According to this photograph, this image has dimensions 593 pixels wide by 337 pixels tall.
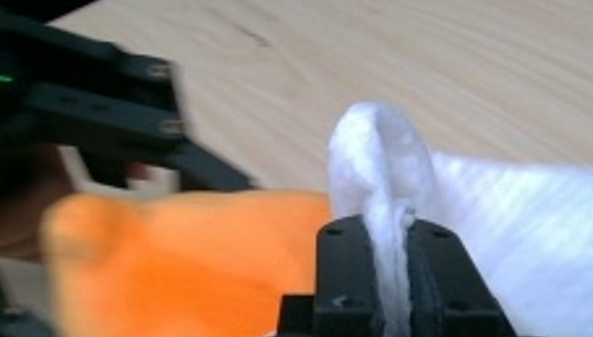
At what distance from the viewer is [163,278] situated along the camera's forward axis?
11.3 cm

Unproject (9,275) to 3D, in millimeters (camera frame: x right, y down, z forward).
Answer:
(-151, 57, 303)

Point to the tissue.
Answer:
(531, 233)

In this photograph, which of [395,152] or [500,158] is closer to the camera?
[395,152]

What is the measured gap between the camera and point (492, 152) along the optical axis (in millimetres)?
298

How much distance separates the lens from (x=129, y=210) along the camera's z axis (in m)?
0.124

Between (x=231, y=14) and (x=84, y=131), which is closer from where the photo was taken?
(x=84, y=131)

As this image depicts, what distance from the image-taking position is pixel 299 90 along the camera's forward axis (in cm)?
37.7

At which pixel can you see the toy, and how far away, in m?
(176, 283), 0.113 m

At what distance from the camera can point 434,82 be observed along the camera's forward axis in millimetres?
354

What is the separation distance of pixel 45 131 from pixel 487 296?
0.499 ft

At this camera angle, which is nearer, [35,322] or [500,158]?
[35,322]

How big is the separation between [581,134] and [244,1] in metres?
0.298

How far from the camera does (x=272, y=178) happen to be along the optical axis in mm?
318

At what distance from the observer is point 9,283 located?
0.299m

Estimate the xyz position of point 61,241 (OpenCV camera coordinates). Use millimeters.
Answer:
(-52, 16, 127)

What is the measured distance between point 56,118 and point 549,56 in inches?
11.49

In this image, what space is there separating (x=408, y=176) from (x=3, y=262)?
0.263 metres

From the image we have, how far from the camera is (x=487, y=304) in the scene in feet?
0.237
